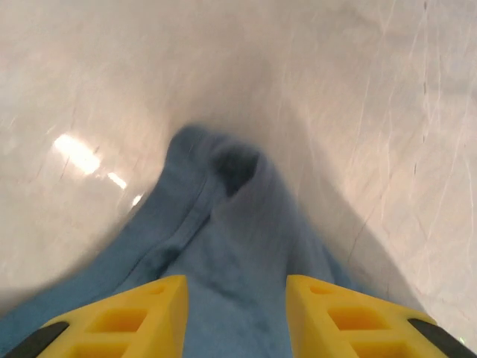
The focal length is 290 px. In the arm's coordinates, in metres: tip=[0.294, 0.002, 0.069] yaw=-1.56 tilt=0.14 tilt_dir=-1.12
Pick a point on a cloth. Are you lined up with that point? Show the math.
Cloth: pixel (220, 223)
Going straight down, the gripper lands at: (222, 215)
Gap right in the image ≈ -0.001 m
Gap up in the image ≈ -0.004 m
Image right, in the arm's axes = (cos(yaw), sin(yaw)) = (cos(-1.56), sin(-1.56)) = (0.011, -1.000)
Image up, in the arm's axes = (-sin(yaw), cos(yaw)) = (1.000, 0.011)
Move = gap right × image right + gap up × image up = -0.001 × (0.011, -1.000) + (-0.004) × (1.000, 0.011) = (-0.004, 0.001) m
New position = tip + move = (0.294, 0.002) + (-0.004, 0.001) = (0.290, 0.003) m
Distance to move = √((-0.004)² + 0.001²) = 0.004 m
Lined up (within 0.02 m)? 0.004 < 0.02, so yes
